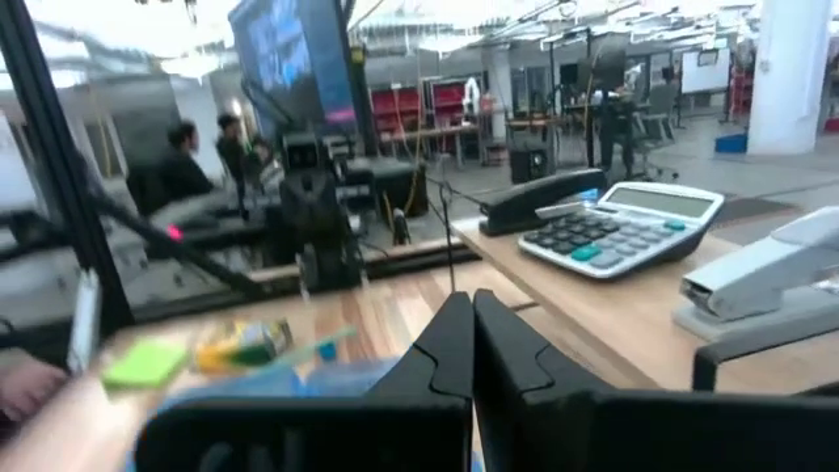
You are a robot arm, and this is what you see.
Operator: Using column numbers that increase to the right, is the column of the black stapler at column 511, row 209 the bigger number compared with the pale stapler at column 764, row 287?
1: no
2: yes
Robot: 1
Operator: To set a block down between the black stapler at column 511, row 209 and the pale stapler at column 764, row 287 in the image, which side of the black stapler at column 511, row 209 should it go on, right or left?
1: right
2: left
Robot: 1
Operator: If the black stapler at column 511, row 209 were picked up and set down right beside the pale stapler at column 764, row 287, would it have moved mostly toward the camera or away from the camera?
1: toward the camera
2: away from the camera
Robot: 1
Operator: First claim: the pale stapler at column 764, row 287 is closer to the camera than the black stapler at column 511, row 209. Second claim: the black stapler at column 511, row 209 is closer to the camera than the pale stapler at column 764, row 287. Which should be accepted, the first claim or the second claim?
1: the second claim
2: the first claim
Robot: 2
